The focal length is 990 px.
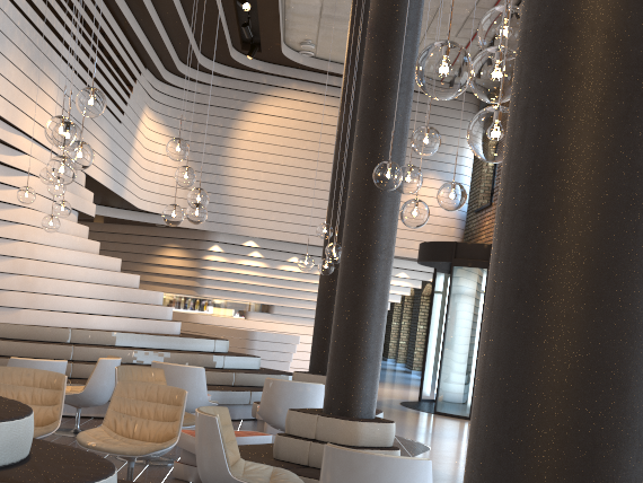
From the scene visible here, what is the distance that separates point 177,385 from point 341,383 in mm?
2999

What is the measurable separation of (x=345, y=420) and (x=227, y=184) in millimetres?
12817

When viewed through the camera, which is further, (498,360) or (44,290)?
(44,290)

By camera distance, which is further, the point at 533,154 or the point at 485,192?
the point at 485,192

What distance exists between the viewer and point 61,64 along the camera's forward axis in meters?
11.5

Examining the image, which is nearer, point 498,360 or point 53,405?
point 498,360

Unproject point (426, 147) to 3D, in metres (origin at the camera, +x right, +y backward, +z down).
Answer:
(0.58, -5.54, -0.51)

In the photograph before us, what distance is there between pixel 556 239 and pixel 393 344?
3291 cm

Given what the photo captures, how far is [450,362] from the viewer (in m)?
15.7

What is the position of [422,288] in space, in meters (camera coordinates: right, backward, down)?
(2.80, -27.64, 1.31)

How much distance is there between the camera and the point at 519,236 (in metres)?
1.63

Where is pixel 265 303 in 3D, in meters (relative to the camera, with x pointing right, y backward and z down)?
(-1.14, -20.23, 1.26)

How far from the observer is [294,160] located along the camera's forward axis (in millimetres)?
19449

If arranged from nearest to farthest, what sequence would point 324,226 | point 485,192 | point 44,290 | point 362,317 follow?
point 362,317, point 324,226, point 44,290, point 485,192

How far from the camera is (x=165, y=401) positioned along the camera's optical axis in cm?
700

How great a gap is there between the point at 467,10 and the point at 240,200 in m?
5.94

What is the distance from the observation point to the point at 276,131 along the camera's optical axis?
19385mm

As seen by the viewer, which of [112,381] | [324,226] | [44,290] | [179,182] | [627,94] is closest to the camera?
[627,94]

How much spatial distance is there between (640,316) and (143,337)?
10.7 m

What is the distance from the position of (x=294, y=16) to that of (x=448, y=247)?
4.52 meters

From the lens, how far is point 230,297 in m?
19.9

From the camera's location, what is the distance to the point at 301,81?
63.7 ft

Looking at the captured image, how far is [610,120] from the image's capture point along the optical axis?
156 cm
